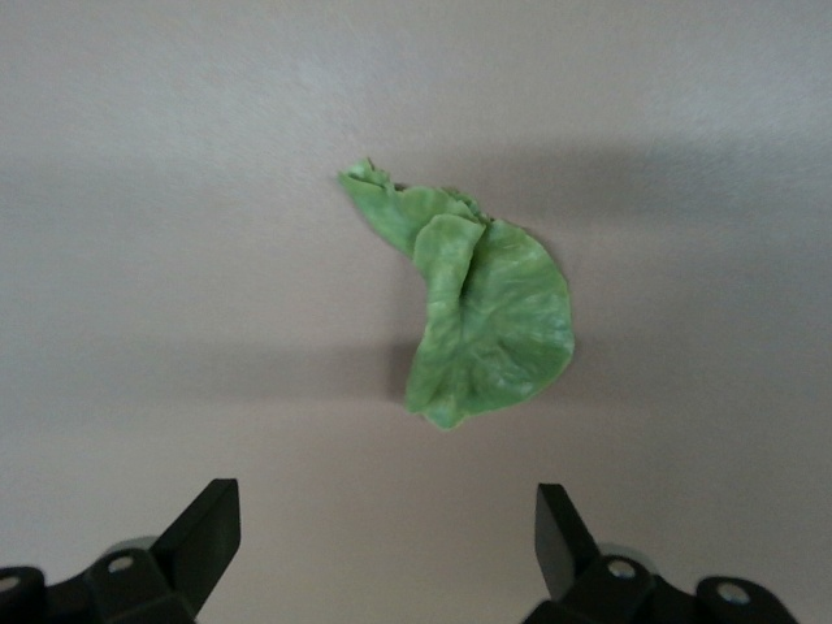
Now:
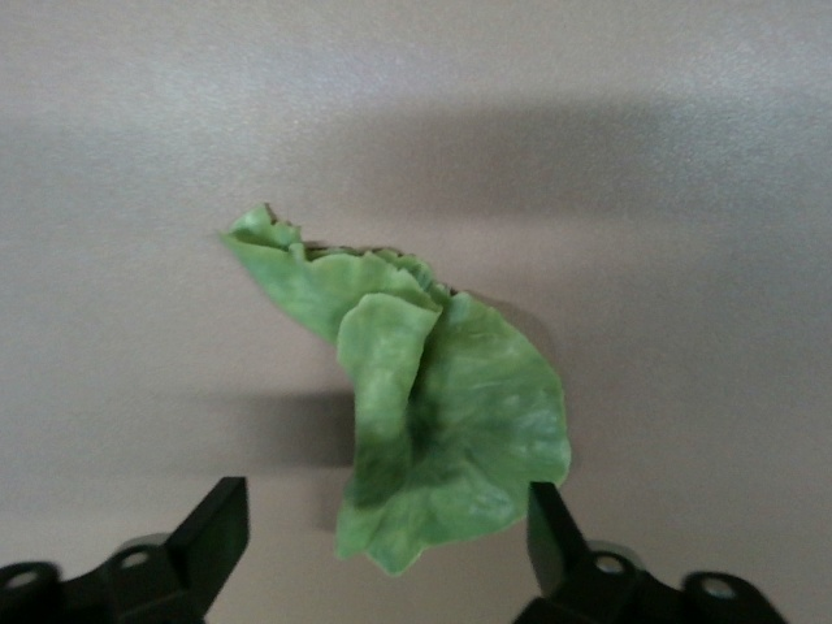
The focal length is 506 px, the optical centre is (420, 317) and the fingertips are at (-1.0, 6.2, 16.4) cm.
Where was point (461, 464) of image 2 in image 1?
[495, 348]
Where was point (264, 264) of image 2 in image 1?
[366, 197]
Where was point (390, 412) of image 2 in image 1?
[450, 293]
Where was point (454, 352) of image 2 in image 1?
[493, 258]
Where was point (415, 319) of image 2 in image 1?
[469, 229]
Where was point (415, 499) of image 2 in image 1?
[461, 373]
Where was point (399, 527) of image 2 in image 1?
[450, 392]
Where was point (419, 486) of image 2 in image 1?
[465, 362]
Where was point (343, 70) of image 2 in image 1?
[424, 68]
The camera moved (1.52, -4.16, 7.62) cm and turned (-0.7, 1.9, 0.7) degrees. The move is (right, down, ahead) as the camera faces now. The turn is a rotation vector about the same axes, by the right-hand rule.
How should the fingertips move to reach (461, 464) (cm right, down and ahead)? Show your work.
Match in image 1: (495, 348)
Lens distortion: small
Without the rotation = (495, 348) rotated by (0.7, -1.9, -0.7) degrees = (478, 341)
Disparity in y = 341 - 464 = -123 px
Pixels from centre = 341 - 317 = 24 px
Depth = (focal length × move down - pixels from centre × move ahead) / disparity = (506 × (-4.16) - 24 × 7.62) / (-123) = (-2104.96 - 182.88) / (-123) = -2287.84 / (-123) = 18.6 cm
Right of the camera = (x - centre x) × depth / focal length = (461 - 420) × 18.6 / 506 = 1.5 cm
Down from the camera = (y - centre y) × depth / focal length = (464 - 317) × 18.6 / 506 = 5.4 cm
Offset = (right, down, depth) - fingertips = (1.5, 5.4, 18.6) - (-1.0, 6.2, 16.4) = (2.5, -0.8, 2.2) cm
Would the fingertips close on that exact spot? no
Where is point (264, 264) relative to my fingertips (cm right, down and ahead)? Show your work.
Match in image 1: (366, 197)
Lens distortion: small
Without the rotation = (366, 197) rotated by (0.7, -1.9, -0.7) degrees = (347, 191)
Disparity in x = 347 - 264 = 83 px
Pixels from centre = 347 - 420 = -73 px
Depth = (focal length × move right - pixels from centre × move ahead) / disparity = (506 × 1.52 - (-73) × 7.62) / 83 = (769.12 - (-556.26)) / 83 = 1325.38 / 83 = 16.0 cm
Right of the camera = (x - centre x) × depth / focal length = (264 - 420) × 16.0 / 506 = -4.9 cm
Down from the camera = (y - centre y) × depth / focal length = (264 - 317) × 16.0 / 506 = -1.7 cm
Offset = (right, down, depth) - fingertips = (-4.9, -1.7, 16.0) - (-1.0, 6.2, 16.4) = (-3.9, -7.9, -0.4) cm
Would the fingertips close on that exact spot? no
